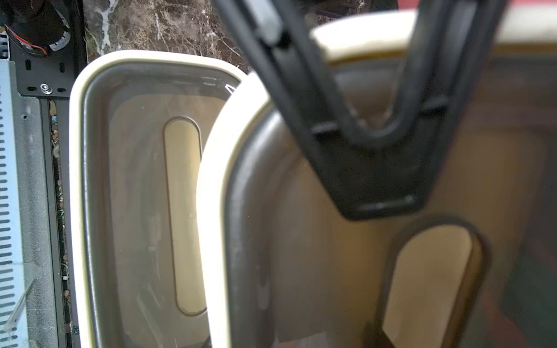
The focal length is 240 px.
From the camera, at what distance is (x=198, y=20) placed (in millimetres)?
513

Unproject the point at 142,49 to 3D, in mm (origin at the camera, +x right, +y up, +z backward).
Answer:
(-243, 207, -474)

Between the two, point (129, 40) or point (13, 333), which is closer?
point (13, 333)

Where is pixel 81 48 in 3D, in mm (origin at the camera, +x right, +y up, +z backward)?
(-326, 192, -444)

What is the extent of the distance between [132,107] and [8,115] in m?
0.391

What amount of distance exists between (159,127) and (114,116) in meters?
0.024

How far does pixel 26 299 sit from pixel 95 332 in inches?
14.32

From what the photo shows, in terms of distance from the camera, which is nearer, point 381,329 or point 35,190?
point 381,329

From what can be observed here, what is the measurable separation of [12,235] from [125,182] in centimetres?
37.4

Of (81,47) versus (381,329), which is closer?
(381,329)

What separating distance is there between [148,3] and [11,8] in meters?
0.194

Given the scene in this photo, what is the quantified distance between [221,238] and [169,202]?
121mm

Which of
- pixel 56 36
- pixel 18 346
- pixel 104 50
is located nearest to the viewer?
pixel 18 346

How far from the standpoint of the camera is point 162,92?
17.2cm

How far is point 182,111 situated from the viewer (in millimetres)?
176

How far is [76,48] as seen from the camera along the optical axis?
0.439m

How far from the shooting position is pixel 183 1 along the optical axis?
51.0cm

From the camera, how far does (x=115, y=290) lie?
0.470ft

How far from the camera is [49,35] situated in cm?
40.9

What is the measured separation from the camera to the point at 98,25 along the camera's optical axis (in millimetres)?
458

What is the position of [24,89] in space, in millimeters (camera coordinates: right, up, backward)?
(-384, 117, -405)

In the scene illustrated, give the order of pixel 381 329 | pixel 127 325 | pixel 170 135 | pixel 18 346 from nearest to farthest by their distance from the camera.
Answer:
pixel 381 329, pixel 127 325, pixel 170 135, pixel 18 346

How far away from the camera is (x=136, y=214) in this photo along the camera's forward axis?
0.155m
